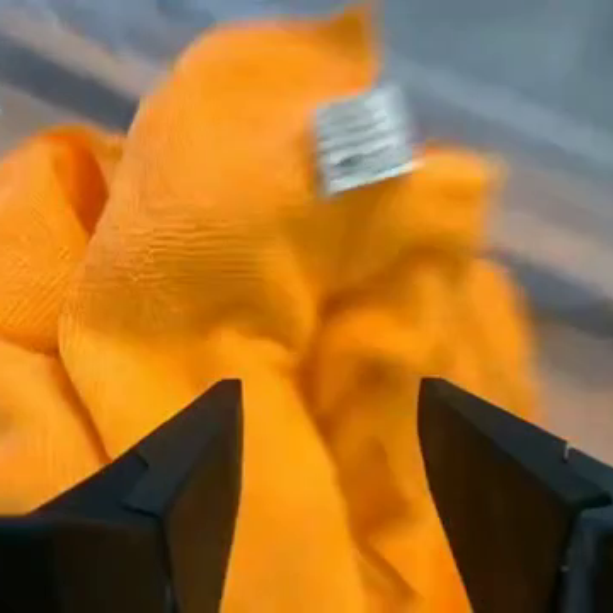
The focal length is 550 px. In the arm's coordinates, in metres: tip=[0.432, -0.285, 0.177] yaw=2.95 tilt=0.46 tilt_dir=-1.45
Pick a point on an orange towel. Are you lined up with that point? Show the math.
Orange towel: at (148, 266)
Spot straight below the gripper: (343, 393)
Error right in the image ≈ -0.042 m
Error up in the image ≈ 0.029 m
Image right, in the arm's axes = (cos(yaw), sin(yaw)) = (cos(2.95), sin(2.95)) = (-0.982, 0.190)
Image up, in the arm's axes = (-sin(yaw), cos(yaw)) = (-0.190, -0.982)
Move = error right × image right + error up × image up = -0.042 × (-0.982, 0.190) + 0.029 × (-0.190, -0.982) = (0.036, -0.036) m
Target = tip + move = (0.432, -0.285) + (0.036, -0.036) = (0.468, -0.321) m
Length of the move = √(0.036² + (-0.036)²) = 0.051 m
Lined up (within 0.02 m)? 0.051 ≥ 0.02, so no
